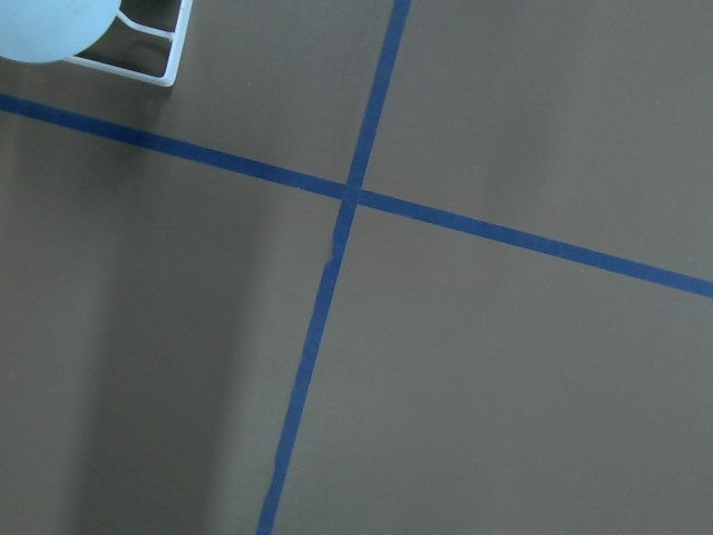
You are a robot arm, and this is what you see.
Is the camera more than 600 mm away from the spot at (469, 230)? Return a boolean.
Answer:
False
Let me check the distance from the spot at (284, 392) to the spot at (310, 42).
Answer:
About 22.0 cm.
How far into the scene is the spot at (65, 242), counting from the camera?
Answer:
About 31.9 cm.
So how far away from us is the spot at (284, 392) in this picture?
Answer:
About 33.4 cm.
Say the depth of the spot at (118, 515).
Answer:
About 33.5 cm.
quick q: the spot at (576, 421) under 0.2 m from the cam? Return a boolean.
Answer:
False
